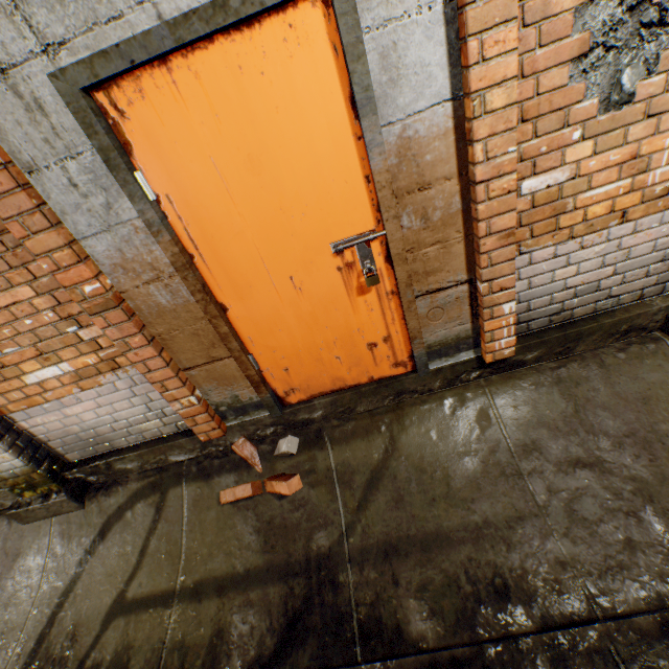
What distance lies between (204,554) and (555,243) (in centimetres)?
320

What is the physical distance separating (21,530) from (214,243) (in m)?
3.21

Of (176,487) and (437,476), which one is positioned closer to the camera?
(437,476)

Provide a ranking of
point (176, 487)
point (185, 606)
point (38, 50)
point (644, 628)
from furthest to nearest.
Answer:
point (176, 487) > point (185, 606) > point (644, 628) > point (38, 50)

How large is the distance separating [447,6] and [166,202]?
1498 mm

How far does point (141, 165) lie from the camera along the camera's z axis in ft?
5.24

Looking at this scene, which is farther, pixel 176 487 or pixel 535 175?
pixel 176 487

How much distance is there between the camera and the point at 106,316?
1.93m

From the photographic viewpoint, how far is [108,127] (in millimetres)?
1502

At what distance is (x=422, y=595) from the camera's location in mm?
1934

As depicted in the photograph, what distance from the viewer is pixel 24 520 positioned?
2883mm

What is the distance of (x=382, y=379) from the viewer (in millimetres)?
2543

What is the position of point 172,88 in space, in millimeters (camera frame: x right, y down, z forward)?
(-695, -1059, 1438)

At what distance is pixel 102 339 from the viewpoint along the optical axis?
2.22 m

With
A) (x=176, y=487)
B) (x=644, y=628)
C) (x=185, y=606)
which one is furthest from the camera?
(x=176, y=487)

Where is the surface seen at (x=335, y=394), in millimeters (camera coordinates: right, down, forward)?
(4, 463, 2576)

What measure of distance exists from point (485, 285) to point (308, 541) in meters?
2.06

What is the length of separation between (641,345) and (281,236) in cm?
258

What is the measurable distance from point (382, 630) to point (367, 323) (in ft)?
5.80

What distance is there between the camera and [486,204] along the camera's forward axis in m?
1.72

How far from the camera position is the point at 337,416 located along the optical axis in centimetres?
269

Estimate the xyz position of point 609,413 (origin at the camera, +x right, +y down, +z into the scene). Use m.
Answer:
(1.85, 0.53, 2.24)
